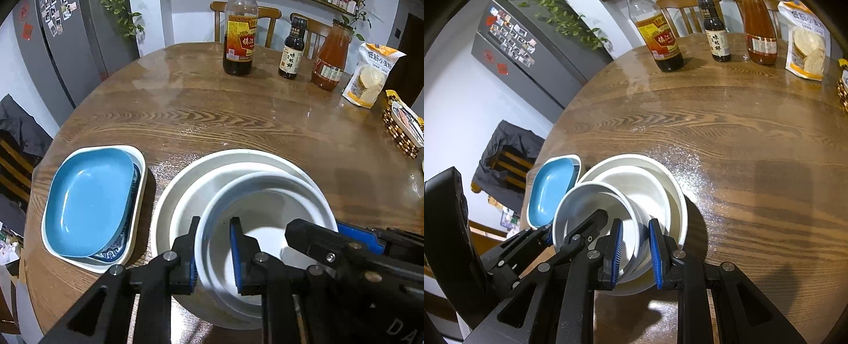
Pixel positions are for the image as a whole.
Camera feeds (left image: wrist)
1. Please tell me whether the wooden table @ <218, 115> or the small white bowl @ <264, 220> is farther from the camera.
the wooden table
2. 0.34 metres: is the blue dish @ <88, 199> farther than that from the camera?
no
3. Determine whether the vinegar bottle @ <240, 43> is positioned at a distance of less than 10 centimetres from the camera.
no
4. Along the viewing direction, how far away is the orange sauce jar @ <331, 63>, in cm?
27.3 centimetres
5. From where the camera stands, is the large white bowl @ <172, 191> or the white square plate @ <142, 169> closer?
the large white bowl
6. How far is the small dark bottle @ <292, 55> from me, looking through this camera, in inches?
11.5 inches
